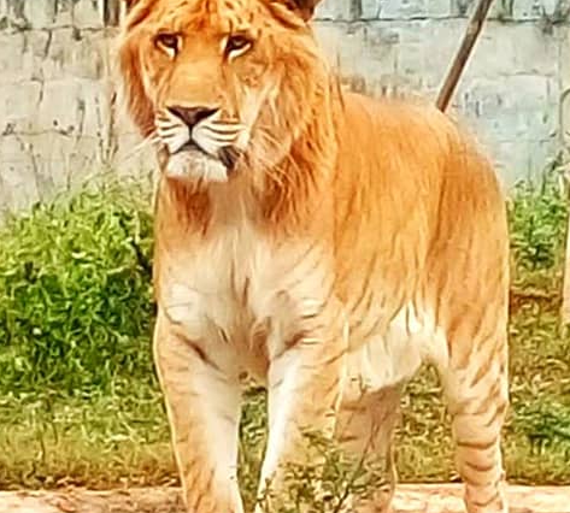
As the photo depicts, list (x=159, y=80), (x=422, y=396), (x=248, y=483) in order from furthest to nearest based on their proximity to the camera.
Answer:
(x=422, y=396) > (x=248, y=483) > (x=159, y=80)

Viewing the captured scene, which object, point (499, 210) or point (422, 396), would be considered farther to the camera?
point (422, 396)

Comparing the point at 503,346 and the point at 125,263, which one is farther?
the point at 125,263

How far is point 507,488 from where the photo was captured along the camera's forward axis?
7.38 meters

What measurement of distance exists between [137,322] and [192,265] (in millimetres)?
3662

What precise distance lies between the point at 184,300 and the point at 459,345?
2.40 feet

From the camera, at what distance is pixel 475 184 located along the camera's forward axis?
5.64 m

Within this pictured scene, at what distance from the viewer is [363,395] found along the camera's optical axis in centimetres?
545

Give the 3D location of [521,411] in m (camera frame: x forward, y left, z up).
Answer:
(8.42, -0.70, -0.46)

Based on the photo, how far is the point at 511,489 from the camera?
743cm

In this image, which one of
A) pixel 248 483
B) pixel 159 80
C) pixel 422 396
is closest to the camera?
pixel 159 80

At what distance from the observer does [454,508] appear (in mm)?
7268

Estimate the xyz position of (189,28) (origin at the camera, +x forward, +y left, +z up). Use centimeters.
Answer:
(496, 17, 40)

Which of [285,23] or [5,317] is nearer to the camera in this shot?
[285,23]

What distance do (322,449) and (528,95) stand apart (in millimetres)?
5553

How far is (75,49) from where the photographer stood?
32.4 ft

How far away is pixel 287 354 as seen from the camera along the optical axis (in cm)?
505

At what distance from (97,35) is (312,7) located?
4808 millimetres

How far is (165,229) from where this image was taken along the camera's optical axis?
515 cm

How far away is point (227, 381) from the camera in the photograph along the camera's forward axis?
5167 mm

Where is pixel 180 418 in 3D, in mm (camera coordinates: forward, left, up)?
(5139, 191, -295)

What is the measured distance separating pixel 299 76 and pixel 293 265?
34 cm

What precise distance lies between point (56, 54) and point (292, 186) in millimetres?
4937
